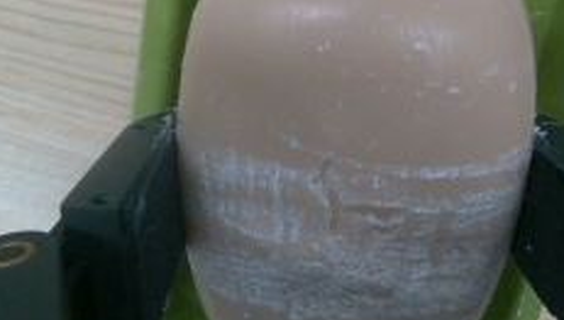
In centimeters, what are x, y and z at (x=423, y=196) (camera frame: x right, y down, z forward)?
(2.0, 0.5, 7.4)

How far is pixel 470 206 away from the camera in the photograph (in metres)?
0.07

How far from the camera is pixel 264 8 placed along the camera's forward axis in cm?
6.9

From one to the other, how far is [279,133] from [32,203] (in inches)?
4.22

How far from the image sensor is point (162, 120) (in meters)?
0.09

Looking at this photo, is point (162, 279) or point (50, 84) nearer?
point (162, 279)

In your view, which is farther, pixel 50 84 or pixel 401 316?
pixel 50 84

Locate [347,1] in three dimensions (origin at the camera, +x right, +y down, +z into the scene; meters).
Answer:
(0.008, -0.020, 0.066)

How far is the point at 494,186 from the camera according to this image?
76 millimetres

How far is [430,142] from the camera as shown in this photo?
71mm

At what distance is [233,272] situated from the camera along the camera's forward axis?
3.32 inches

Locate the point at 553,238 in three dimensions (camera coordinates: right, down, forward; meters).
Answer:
(0.041, 0.012, 0.078)

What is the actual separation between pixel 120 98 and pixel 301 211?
8.2 cm

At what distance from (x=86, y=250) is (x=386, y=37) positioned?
0.05 m

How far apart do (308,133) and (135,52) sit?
0.263 ft

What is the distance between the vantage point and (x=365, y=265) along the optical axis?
0.08m

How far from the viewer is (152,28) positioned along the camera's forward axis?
0.10m

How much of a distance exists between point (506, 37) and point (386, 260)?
0.04 meters

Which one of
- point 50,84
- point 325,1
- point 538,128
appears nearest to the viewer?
point 325,1

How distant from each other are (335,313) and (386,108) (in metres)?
0.03

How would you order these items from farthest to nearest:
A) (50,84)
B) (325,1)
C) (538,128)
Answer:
(50,84) → (538,128) → (325,1)

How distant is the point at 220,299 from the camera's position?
0.290 ft
